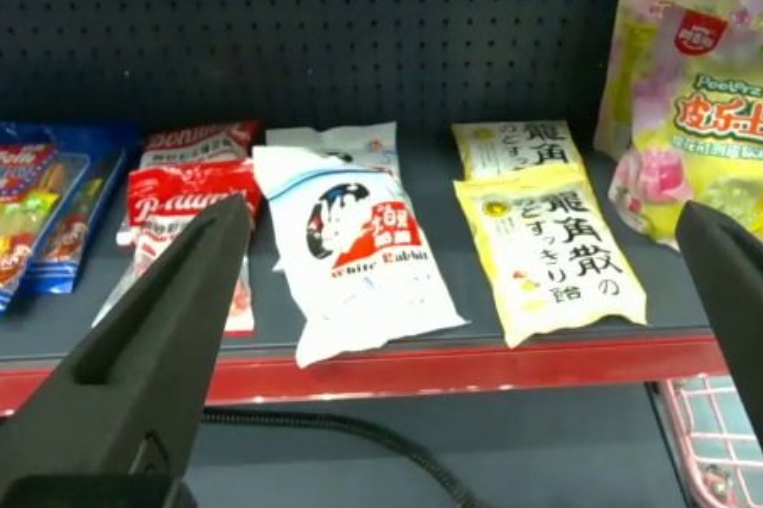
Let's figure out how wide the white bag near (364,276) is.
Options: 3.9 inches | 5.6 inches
3.9 inches
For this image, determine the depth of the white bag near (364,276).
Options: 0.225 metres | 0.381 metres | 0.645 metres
0.381 metres
